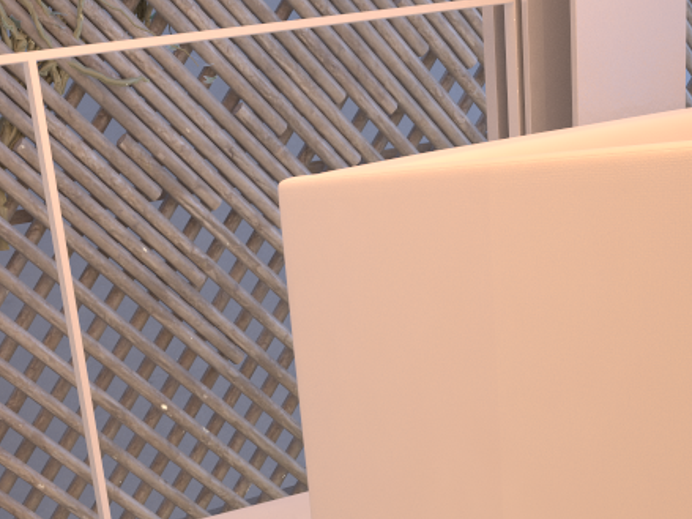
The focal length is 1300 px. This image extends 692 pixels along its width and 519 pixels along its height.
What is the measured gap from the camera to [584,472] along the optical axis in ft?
2.62

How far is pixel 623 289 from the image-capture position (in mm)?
758

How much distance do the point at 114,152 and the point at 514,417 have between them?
221cm

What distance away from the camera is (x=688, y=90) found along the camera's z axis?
13.6ft

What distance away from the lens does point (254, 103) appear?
10.4 feet

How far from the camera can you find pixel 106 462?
4.44m

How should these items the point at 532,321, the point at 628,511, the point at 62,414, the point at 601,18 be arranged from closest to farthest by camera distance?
the point at 628,511 → the point at 532,321 → the point at 601,18 → the point at 62,414

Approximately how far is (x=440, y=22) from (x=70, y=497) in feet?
4.79

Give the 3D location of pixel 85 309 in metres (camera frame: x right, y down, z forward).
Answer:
(-0.85, 0.15, 4.40)

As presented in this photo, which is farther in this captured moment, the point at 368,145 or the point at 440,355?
the point at 368,145

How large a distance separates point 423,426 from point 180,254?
2168mm

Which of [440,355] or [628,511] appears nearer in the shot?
[628,511]

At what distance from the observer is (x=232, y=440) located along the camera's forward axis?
322 cm

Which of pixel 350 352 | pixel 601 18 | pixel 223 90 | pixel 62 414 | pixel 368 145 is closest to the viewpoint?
pixel 350 352

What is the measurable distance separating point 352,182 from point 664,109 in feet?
2.37

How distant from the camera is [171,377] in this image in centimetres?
311

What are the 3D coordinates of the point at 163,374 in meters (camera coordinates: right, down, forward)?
(-0.62, 0.38, 4.54)

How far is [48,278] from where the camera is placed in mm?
2923

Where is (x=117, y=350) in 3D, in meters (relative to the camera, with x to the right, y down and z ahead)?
(-0.52, 0.20, 3.03)

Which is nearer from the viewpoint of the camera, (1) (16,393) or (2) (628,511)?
(2) (628,511)

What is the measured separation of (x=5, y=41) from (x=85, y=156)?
0.27 meters

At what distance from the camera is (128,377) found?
2973mm

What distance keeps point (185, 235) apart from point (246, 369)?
0.37m
